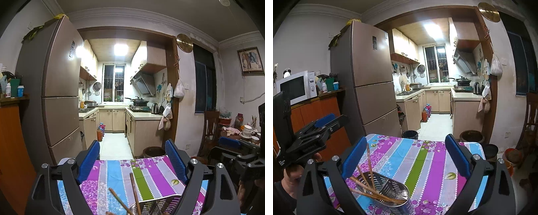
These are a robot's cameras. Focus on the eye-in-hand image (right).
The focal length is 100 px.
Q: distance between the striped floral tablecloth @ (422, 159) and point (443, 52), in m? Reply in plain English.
The real-world distance between the striped floral tablecloth @ (422, 159) and point (443, 52) is approximately 3.47 meters.
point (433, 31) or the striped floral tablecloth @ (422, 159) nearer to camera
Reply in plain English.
Of point (433, 31) and the striped floral tablecloth @ (422, 159), the lower depth value goes to the striped floral tablecloth @ (422, 159).
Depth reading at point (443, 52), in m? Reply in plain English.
Point (443, 52) lies at roughly 2.87 meters from the camera.
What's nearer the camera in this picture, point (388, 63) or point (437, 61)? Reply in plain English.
In the depth comparison of point (388, 63) and point (437, 61), the closer one is point (388, 63).
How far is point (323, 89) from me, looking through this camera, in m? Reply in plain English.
Measured from the camera, point (323, 89) is 0.67 meters away.
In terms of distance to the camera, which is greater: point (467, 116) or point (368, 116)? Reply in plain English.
Comparing point (368, 116) and point (467, 116), the more distant object is point (467, 116).
